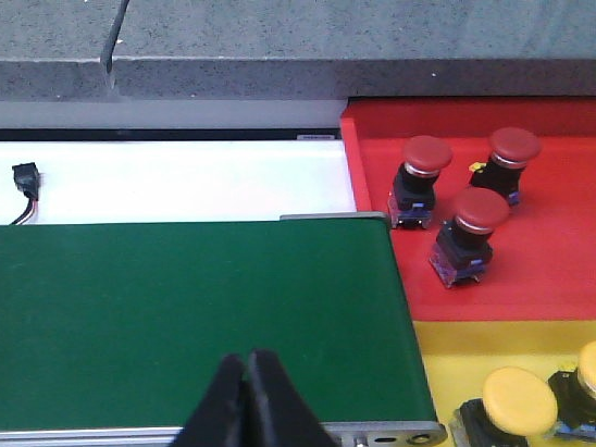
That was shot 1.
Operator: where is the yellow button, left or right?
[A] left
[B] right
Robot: [B] right
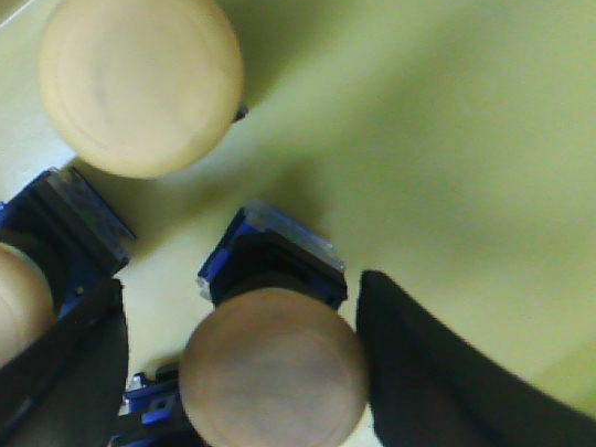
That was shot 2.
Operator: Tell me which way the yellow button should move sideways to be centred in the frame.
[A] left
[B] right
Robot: [B] right
